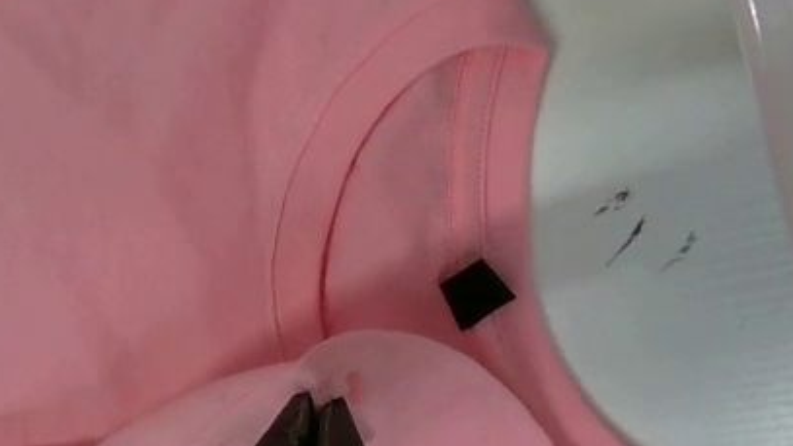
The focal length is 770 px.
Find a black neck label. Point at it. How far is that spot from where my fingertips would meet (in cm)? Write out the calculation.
Where the fingertips would meet: pixel (318, 414), depth ≈ 14.9 cm
Black neck label: pixel (478, 293), depth ≈ 22.6 cm
Ahead = object depth - fingertip depth = 22.6 - 14.9 = 7.7 cm
Right of the fingertips ≈ 4.4 cm
Down from the fingertips ≈ -2.6 cm
Distance = √(ahead² + right² + down²) = √(7.7² + 4.4² + (-2.6)²) = 9.2 cm
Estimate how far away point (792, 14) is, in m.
0.100
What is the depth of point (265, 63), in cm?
22.5
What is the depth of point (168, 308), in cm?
26.0
